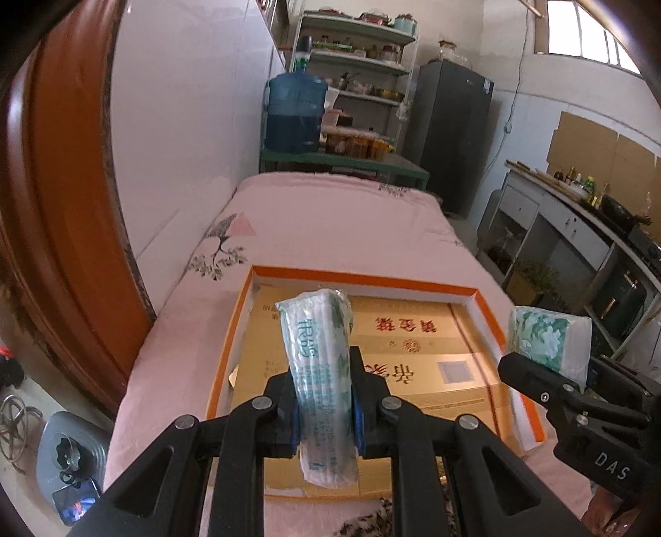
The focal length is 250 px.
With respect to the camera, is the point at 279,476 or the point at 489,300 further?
the point at 489,300

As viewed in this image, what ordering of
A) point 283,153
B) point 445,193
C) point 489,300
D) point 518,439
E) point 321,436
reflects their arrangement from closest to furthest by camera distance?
point 321,436
point 518,439
point 489,300
point 283,153
point 445,193

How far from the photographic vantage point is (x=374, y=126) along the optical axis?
2008mm

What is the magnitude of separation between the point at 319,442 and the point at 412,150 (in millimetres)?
2409

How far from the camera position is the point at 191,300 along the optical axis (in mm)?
271

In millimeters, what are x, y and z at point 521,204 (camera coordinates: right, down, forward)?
(1117, -482, 1087)

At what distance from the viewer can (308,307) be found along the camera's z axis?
0.271ft

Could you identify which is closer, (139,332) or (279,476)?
(279,476)

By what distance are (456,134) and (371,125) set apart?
0.799 meters

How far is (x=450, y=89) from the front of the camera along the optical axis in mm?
1419

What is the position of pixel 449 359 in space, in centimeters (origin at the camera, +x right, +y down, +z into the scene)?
(13.1, 7.7, 24.5)

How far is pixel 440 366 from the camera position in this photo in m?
0.238

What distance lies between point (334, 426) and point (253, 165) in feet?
3.176

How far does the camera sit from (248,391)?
0.193 m

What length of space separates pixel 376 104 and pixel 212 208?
2.197 m

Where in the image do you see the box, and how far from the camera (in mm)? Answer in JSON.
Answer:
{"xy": [427, 337], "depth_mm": 271}

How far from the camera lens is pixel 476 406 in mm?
202

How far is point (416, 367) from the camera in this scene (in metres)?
0.235
